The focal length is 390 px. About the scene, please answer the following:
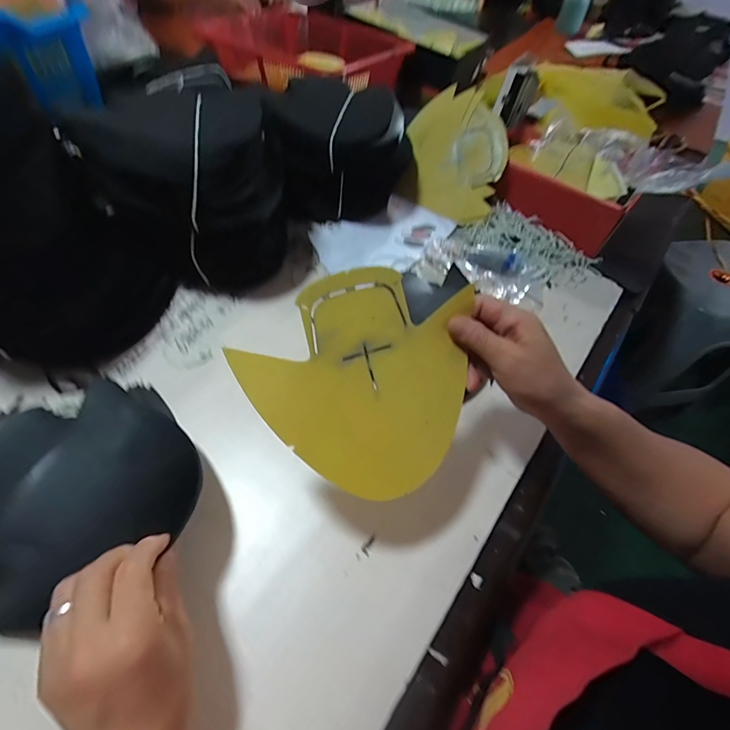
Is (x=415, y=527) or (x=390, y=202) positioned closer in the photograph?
(x=415, y=527)

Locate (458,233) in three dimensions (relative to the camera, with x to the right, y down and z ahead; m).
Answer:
(0.149, -0.208, 0.613)

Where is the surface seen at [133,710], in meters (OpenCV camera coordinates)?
(-0.132, 0.197, 0.221)

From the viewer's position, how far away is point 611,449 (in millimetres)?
326

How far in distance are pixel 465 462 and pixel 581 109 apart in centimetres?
73.4

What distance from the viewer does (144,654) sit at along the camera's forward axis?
226 mm

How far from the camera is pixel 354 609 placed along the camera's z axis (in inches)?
13.41

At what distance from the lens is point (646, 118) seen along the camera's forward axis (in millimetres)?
688

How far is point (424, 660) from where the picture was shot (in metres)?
0.32

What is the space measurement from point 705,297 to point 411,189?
0.82 m

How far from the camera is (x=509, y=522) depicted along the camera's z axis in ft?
1.28

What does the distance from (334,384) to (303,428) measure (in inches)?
1.60

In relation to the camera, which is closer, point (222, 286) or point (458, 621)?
point (458, 621)

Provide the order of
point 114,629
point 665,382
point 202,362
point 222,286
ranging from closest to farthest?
point 114,629 → point 202,362 → point 222,286 → point 665,382

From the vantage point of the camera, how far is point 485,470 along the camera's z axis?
41.3cm

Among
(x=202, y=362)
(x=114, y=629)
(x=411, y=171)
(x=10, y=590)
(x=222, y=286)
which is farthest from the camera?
(x=411, y=171)

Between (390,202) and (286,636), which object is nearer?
(286,636)

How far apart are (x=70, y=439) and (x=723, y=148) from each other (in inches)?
94.18

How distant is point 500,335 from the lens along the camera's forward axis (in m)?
0.32

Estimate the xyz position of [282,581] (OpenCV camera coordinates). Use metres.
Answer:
(-0.074, 0.195, 0.349)

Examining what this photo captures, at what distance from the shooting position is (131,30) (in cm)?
90.8

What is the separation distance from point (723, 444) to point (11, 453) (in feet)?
5.66

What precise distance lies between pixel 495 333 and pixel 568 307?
28.0 cm
